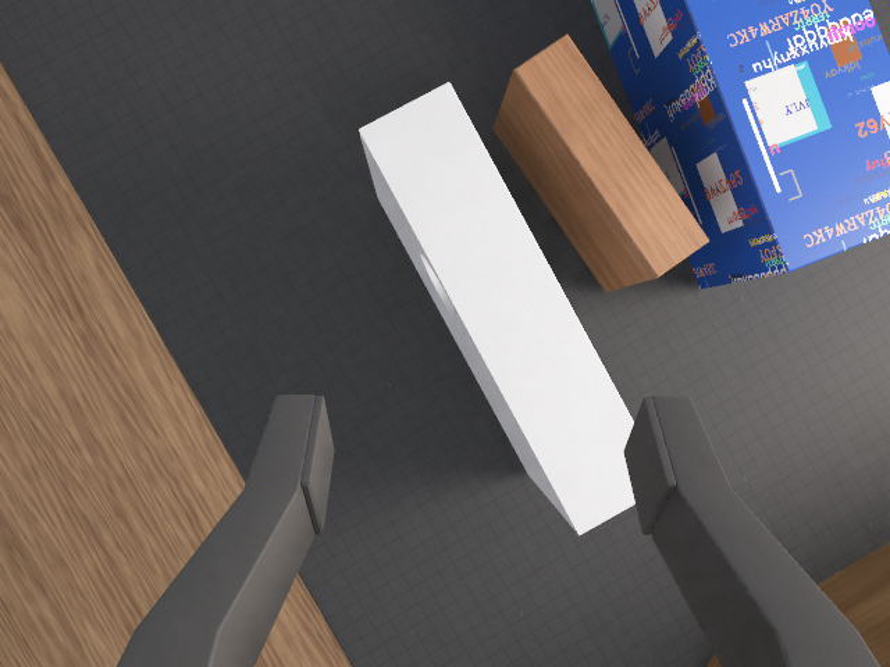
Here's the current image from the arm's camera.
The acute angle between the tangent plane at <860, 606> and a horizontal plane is 90 deg.
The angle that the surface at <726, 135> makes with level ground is 90 deg.
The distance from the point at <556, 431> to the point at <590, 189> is 5.1 in.
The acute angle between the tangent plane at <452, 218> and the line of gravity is 90 deg.
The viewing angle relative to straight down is 3 deg.
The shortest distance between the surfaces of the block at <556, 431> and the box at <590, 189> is 1.6 in.
